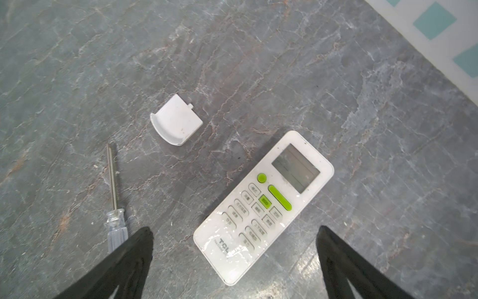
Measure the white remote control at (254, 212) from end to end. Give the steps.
Real span ≈ 13.8 cm
Opposite edges: (209, 263), (314, 148)
Span in pixels = sqrt((314 - 209)^2 + (263 - 148)^2) = 156 px
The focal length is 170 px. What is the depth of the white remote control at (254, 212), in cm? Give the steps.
Depth = focal length * real span / span in pixels = 170 * 13.8 / 156 = 15.0 cm
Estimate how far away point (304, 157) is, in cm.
15.8
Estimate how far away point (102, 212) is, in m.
0.186
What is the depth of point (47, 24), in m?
0.249
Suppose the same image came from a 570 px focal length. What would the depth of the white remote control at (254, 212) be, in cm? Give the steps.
Depth = focal length * real span / span in pixels = 570 * 13.8 / 156 = 50.4 cm
